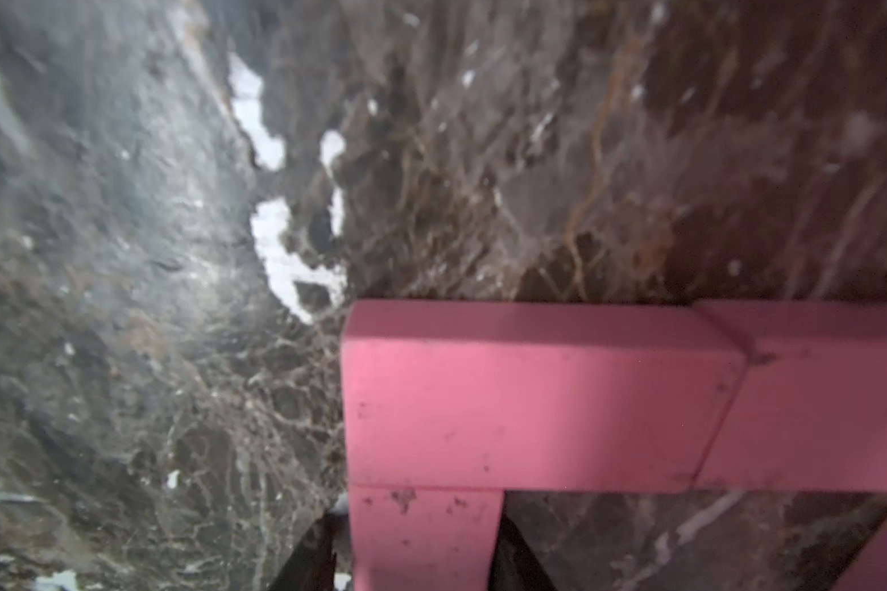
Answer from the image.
Q1. Which direction and how far sideways to align the fingertips with the pink block near (427, 556)? Give it in cm.
A1. right by 0.4

